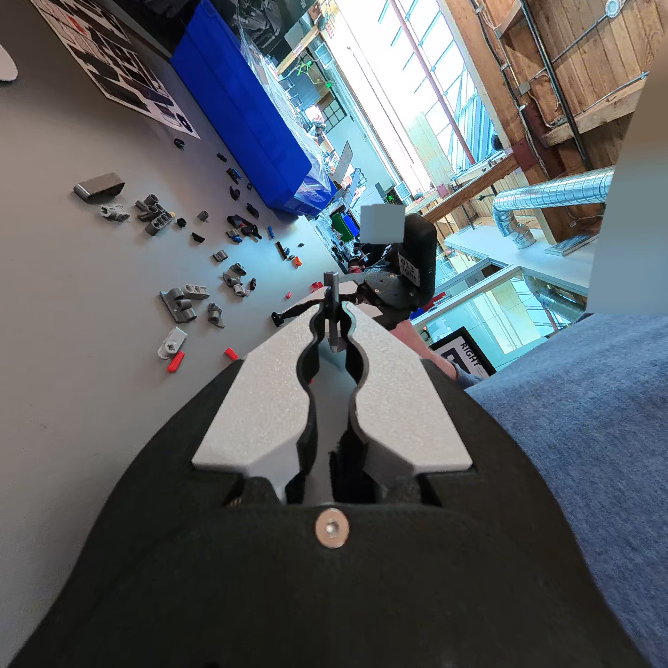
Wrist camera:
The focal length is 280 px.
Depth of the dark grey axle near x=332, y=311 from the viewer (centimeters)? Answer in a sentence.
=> I'd say 13.6cm.
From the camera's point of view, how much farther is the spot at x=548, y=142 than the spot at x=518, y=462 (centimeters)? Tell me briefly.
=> Roughly 321.1cm.
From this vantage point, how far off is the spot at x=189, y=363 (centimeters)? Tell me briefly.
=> Looks like 18.0cm.
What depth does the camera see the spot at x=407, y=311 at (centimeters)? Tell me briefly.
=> Roughly 32.2cm from the viewpoint.
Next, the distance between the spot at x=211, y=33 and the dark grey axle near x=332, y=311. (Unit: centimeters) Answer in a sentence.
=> It's about 54.7cm.
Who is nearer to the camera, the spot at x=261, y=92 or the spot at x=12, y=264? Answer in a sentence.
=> That would be the spot at x=12, y=264.
